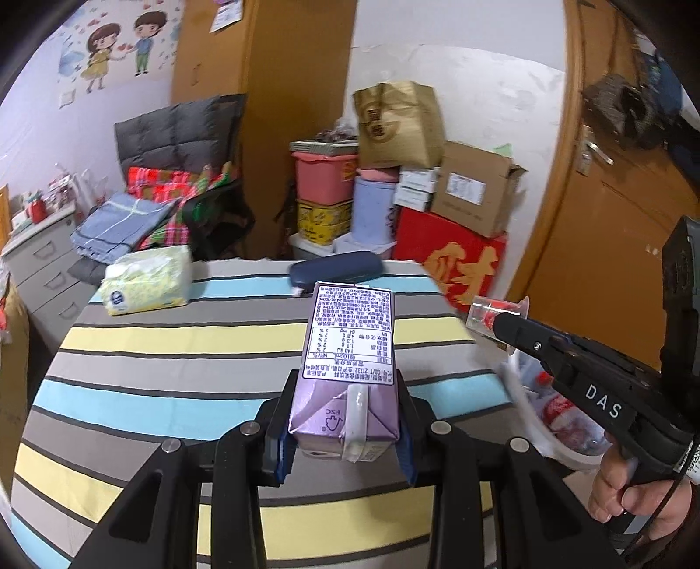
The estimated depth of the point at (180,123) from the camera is 51 centimeters.
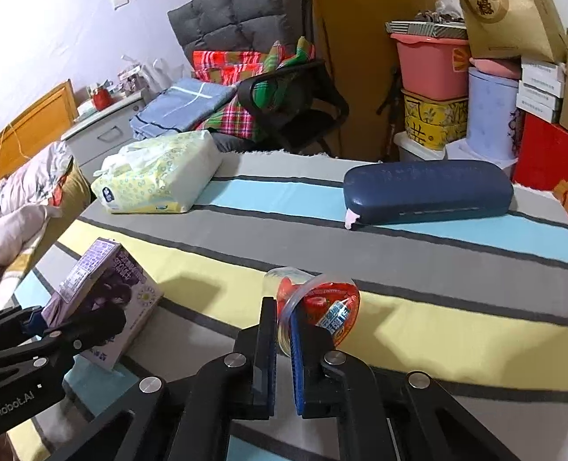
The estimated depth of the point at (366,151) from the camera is 93 centimeters.
